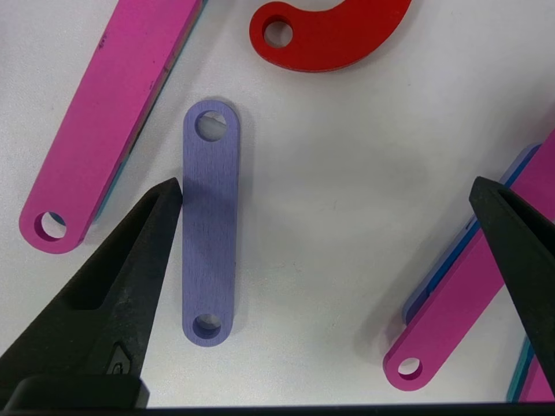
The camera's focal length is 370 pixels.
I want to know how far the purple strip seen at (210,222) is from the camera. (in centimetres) It's 13 centimetres away.
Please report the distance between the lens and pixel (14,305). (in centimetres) The depth is 14 centimetres.
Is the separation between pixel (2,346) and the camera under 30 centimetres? Yes.
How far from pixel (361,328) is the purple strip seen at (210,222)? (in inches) They're about 3 inches apart.
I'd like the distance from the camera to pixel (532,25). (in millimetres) It's about 126 millimetres away.
